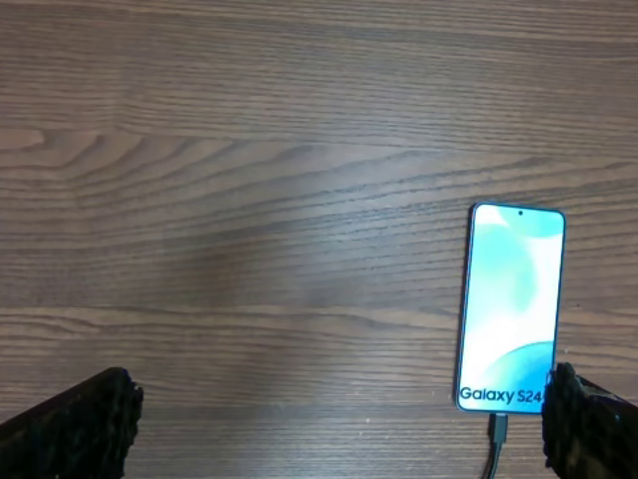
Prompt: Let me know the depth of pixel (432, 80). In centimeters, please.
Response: Around 32.9 centimeters.

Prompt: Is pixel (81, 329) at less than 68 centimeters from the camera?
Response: Yes

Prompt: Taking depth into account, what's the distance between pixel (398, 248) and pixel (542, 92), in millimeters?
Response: 172 millimeters or so.

